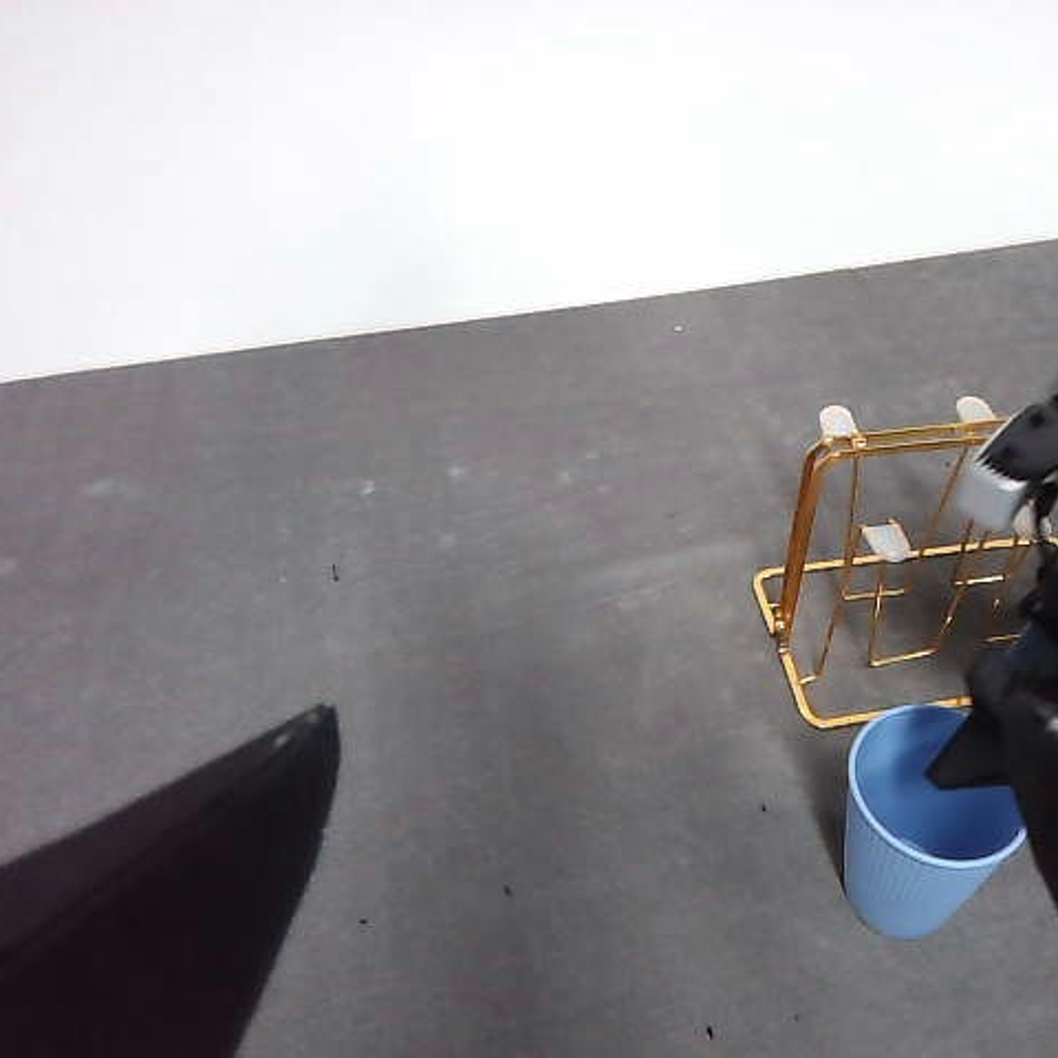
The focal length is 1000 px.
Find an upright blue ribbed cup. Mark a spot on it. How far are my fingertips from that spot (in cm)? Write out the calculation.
Where the fingertips would meet: at (672, 732), depth: about 13.3 cm
Upright blue ribbed cup: at (929, 827), depth: about 52.7 cm
Forward = object depth - fingertip depth = 52.7 - 13.3 = 39.4 cm
Right of the fingertips: about 13.4 cm
Down from the fingertips: about 13.0 cm
Total distance = sqrt(forward^2 + right^2 + down^2) = sqrt(39.4^2 + 13.4^2 + 13.0^2) = 43.6 cm
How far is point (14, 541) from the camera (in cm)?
68.4
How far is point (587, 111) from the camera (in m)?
0.772
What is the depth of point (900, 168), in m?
0.884
